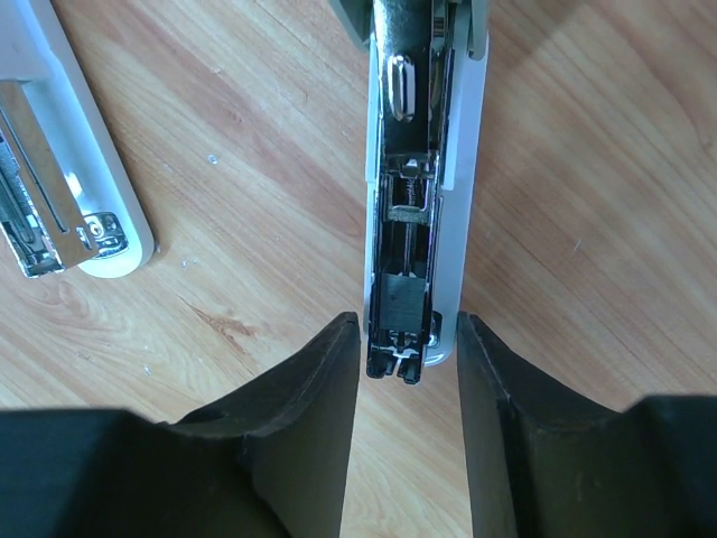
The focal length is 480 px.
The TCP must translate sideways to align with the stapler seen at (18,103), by 0.10 m to the left.
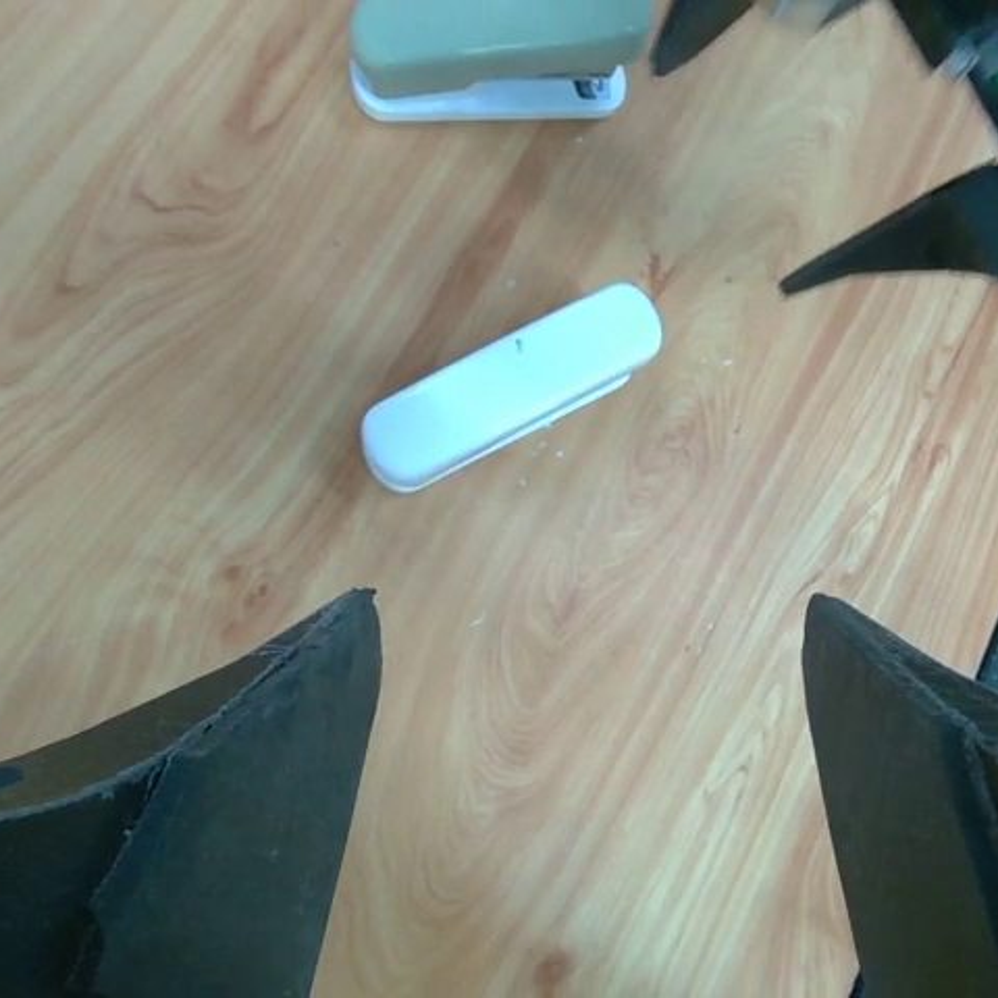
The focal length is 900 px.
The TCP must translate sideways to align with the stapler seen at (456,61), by 0.05 m to the left.
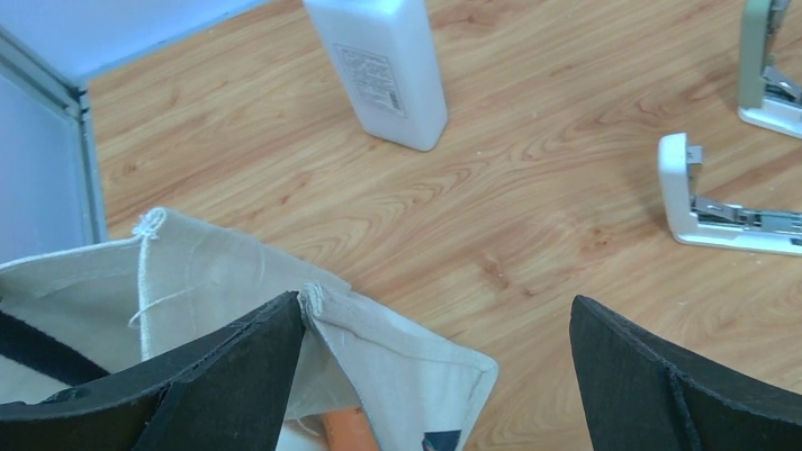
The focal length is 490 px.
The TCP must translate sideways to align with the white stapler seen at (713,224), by 0.21 m to the right.
